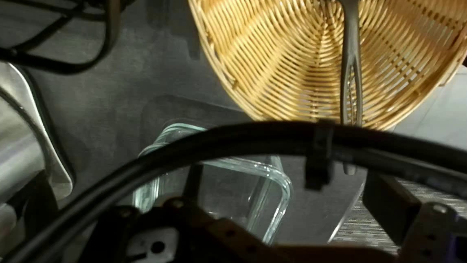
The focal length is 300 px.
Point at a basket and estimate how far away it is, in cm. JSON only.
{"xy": [279, 78], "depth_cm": 21.9}
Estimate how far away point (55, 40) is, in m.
0.243
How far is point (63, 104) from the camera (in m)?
0.278
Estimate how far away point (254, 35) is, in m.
0.212
